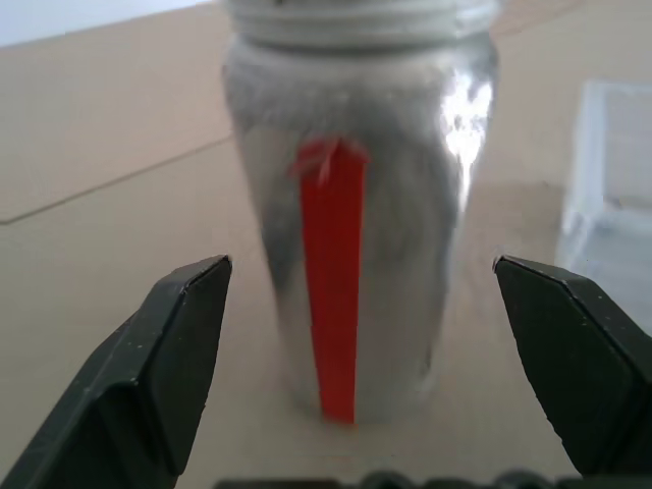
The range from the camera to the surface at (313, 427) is 12 centimeters.
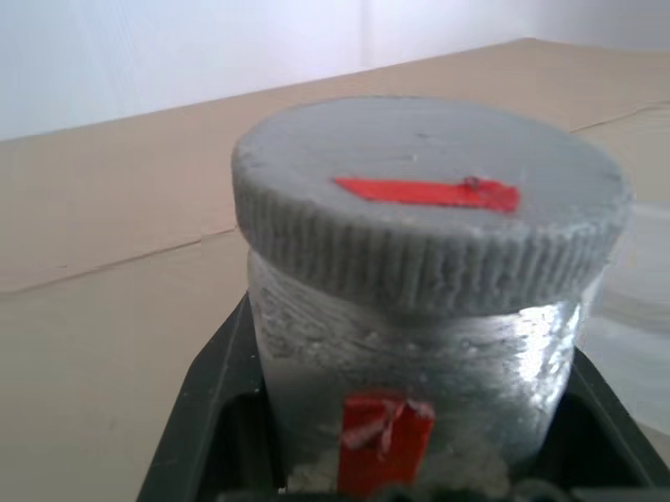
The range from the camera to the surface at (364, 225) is 5 centimeters.
